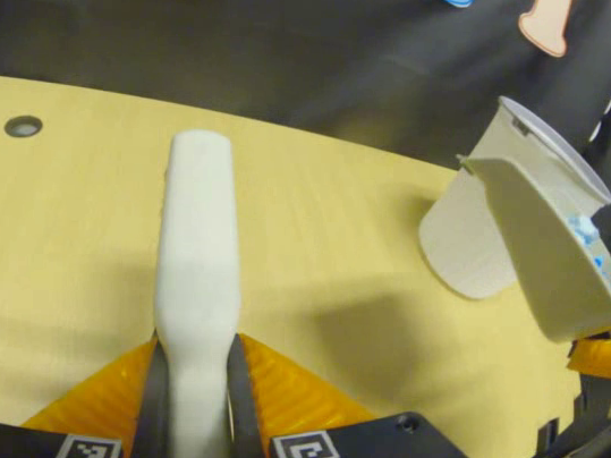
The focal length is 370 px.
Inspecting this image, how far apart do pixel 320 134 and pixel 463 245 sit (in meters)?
0.400

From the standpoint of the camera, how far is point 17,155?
330 mm

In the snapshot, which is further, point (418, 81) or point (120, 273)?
point (418, 81)

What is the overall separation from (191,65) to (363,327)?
1.725 ft

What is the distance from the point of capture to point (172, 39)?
47.5cm

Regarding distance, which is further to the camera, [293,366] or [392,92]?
[392,92]

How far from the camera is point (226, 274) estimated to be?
0.139 metres

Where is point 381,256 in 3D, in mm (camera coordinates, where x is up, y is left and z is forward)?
(-48, -113, 522)

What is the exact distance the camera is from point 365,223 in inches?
22.01

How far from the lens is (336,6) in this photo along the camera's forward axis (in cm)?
51.9

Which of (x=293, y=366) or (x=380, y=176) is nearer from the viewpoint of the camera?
(x=293, y=366)

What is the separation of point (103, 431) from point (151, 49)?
0.596 m

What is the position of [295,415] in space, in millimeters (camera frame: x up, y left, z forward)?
(-66, -2, 99)

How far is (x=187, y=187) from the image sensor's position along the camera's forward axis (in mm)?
153

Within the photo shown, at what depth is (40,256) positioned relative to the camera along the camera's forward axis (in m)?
0.277

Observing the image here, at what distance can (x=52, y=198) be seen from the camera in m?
0.323

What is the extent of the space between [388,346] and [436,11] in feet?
2.248

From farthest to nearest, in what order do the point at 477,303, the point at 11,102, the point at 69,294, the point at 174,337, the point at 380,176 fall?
1. the point at 380,176
2. the point at 477,303
3. the point at 11,102
4. the point at 69,294
5. the point at 174,337

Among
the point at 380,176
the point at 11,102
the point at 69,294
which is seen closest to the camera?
the point at 69,294

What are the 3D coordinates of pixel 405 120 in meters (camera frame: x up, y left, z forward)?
(0.266, -0.243, 0.779)

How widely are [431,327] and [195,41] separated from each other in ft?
2.009

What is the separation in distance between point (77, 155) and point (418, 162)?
730 millimetres

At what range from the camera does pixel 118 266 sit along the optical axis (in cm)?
31.8
